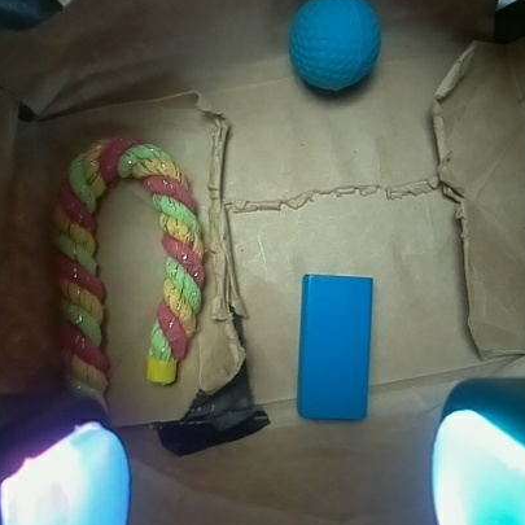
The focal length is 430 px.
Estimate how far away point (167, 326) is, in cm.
17.6
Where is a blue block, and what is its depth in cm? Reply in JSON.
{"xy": [335, 335], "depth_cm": 17.9}
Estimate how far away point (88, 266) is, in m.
0.188
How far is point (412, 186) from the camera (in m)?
0.195
